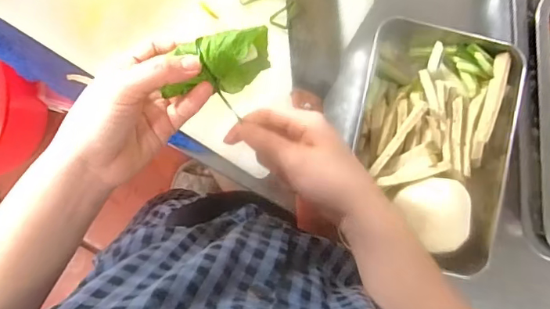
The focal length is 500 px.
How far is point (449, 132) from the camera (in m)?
0.443
